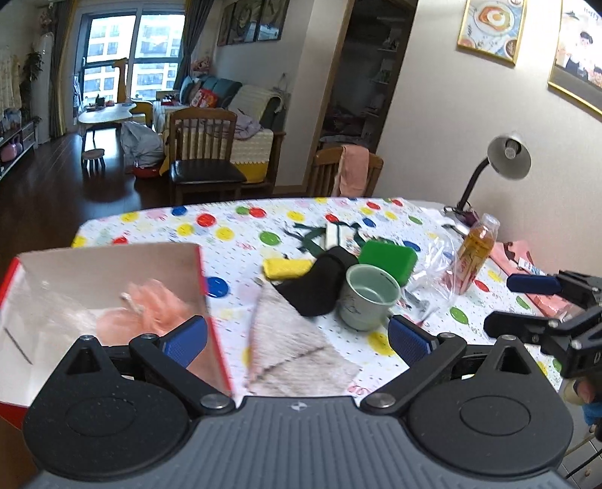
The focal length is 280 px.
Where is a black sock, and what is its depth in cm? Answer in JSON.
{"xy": [316, 282], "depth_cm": 40.1}
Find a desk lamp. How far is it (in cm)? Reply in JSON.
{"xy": [504, 158], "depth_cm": 60.9}
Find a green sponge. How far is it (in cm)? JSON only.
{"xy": [389, 260], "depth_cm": 47.0}
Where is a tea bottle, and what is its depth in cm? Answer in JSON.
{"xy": [476, 256], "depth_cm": 49.2}
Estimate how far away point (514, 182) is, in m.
0.80
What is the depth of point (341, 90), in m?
3.73
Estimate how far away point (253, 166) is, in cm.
198.7
